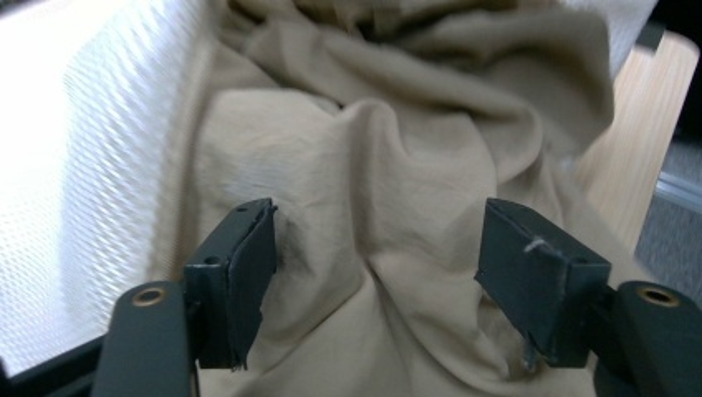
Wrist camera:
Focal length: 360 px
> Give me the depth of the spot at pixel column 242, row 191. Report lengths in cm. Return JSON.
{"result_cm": 9.6}
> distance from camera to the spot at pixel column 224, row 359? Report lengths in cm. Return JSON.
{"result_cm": 6.9}
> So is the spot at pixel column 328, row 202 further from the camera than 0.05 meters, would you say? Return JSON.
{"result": true}
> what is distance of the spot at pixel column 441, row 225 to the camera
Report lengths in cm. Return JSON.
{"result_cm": 9.6}
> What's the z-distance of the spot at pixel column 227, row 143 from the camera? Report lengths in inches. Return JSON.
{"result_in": 3.8}
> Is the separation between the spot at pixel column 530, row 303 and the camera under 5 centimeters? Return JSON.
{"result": false}
